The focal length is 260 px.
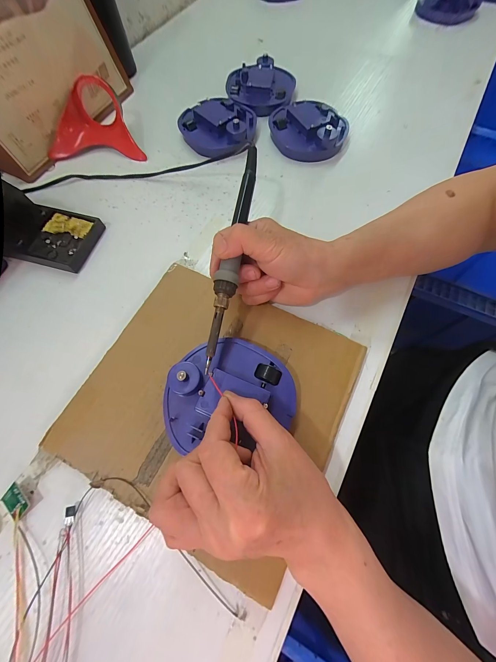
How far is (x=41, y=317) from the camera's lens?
10.94 inches

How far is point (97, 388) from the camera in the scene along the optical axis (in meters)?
0.242

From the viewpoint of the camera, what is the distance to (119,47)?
412 mm

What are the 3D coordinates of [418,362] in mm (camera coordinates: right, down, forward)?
(254, 47, 384)

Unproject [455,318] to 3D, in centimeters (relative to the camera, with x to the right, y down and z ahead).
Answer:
(60.6, -3.6, 75.4)

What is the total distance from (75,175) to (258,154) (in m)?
0.254

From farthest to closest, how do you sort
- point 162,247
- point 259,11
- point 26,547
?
point 259,11 > point 162,247 > point 26,547

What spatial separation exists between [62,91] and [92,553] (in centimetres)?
52.5

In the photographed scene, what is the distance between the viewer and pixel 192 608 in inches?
7.55

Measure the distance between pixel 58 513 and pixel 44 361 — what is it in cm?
13.6

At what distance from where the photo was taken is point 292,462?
168 mm

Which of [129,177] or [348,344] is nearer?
[348,344]

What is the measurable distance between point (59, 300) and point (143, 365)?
129 mm

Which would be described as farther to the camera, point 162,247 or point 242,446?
point 162,247

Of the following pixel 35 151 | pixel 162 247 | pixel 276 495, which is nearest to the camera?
pixel 276 495

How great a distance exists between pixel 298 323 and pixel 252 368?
7.0 centimetres

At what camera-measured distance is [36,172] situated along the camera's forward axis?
35.5 cm

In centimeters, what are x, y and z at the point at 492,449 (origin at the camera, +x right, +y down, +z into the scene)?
(23.1, 11.1, 24.4)

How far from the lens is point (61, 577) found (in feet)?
0.643

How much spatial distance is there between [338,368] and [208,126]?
1.211ft

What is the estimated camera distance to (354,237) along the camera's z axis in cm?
24.0

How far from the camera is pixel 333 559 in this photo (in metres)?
0.159
